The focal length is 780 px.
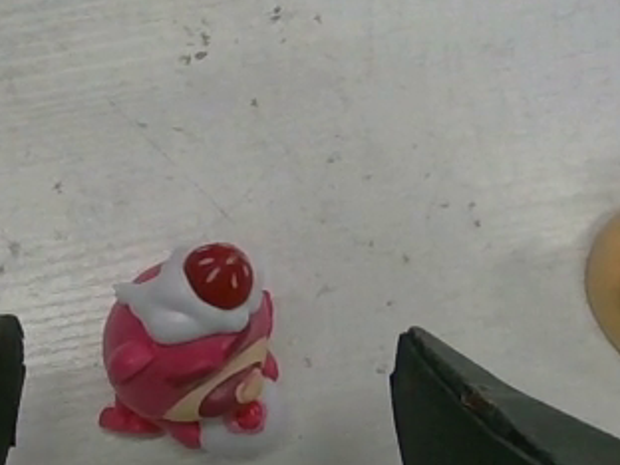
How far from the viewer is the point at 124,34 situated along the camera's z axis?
216 mm

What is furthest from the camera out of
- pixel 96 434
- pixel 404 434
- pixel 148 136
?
pixel 148 136

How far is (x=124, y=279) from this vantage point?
0.200m

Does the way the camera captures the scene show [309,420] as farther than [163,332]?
Yes

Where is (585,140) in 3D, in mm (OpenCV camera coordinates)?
(80, -27, 240)

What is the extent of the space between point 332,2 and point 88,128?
81mm

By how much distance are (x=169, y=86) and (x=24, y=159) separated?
0.044m

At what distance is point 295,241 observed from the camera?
0.699 feet

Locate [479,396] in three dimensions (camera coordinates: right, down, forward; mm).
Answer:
(22, 22, 106)

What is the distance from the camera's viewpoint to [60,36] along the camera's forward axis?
0.211 meters

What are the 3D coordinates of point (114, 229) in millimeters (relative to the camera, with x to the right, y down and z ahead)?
(-52, -1, 203)

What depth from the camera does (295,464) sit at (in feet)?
0.655

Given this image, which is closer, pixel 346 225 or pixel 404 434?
pixel 404 434

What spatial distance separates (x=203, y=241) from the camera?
20.7 centimetres

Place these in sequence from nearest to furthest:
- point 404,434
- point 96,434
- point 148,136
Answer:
point 404,434 → point 96,434 → point 148,136

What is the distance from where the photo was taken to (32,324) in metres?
0.193

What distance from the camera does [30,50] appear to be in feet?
0.684

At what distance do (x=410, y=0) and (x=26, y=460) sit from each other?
168 millimetres

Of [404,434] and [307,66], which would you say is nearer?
[404,434]

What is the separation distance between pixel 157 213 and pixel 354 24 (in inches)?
3.20

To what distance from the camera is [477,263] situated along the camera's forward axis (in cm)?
22.3

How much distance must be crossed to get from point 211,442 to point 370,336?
0.183 feet

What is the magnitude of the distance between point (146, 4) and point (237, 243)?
0.073m
